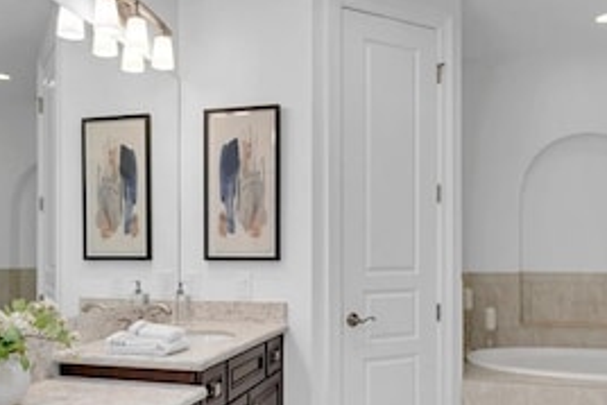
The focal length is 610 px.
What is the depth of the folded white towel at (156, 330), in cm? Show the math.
Edge pixels: (126, 327), (187, 337)
Physical size ≈ 21.8 cm
Apparent size = √((187 - 126)² + (337 - 327)²) = 62 px
Distance = focal length · physical size / apparent size = 610 · 21.8 / 62 = 214.5 cm
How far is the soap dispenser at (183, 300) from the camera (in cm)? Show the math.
Edge pixels: (183, 280), (182, 325)
Physical size ≈ 21.7 cm
Apparent size = √((183 - 182)² + (325 - 280)²) = 45 px
Distance = focal length · physical size / apparent size = 610 · 21.7 / 45 = 294.2 cm
